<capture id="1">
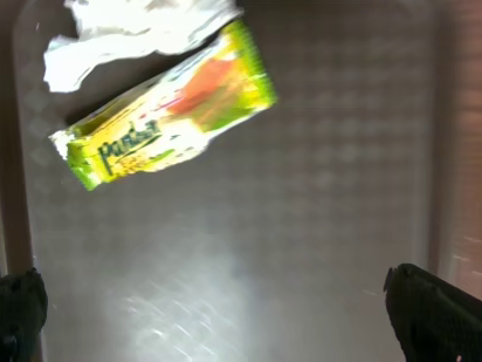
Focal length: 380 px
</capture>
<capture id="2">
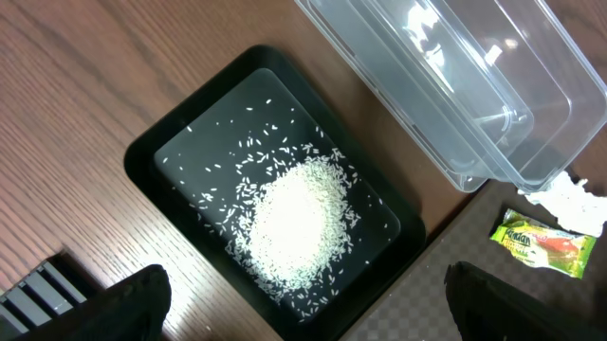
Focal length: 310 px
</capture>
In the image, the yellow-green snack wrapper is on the right.
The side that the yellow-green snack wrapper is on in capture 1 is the left.
